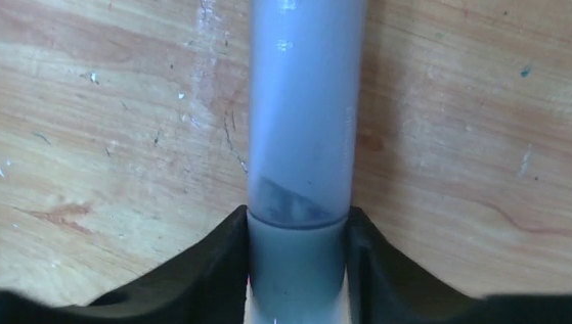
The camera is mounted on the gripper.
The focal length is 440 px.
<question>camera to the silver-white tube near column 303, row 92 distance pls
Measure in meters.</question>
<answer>0.110</answer>
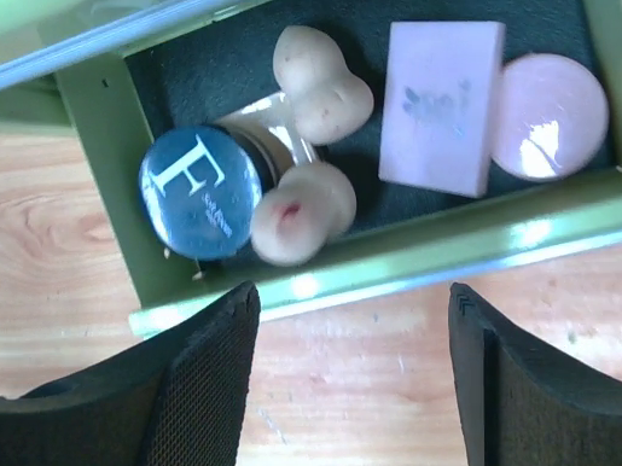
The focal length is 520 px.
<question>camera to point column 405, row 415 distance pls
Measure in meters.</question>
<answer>0.288</answer>
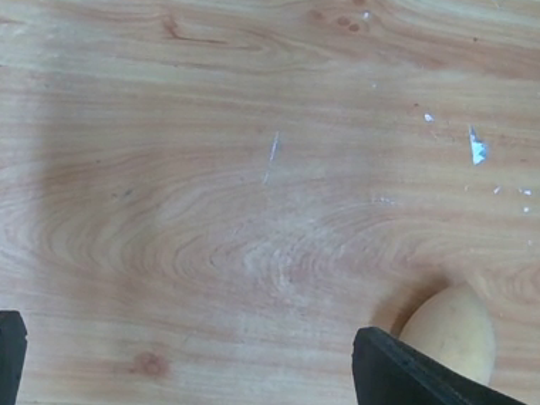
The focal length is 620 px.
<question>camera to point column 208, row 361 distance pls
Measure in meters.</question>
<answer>0.267</answer>
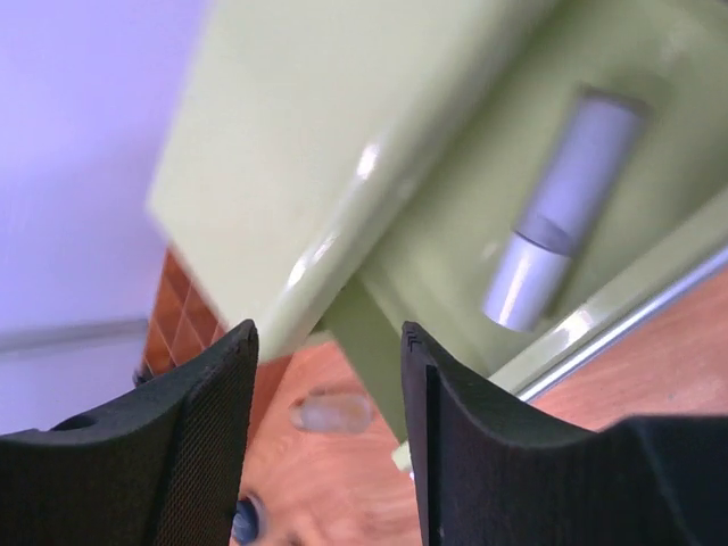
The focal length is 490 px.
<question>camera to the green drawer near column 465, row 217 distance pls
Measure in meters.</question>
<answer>0.291</answer>
